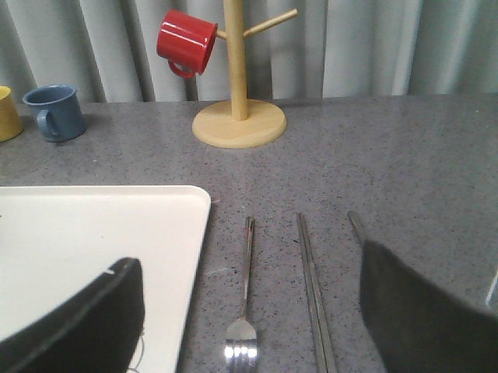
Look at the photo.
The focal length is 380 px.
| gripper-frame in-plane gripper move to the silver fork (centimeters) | 0.8 to the left; 15.8 down |
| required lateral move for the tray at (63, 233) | left |
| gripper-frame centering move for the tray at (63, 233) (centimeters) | 20.3 to the left; 13.2 down |
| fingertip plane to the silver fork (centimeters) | 13.7 |
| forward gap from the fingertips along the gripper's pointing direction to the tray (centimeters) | 27.0 |
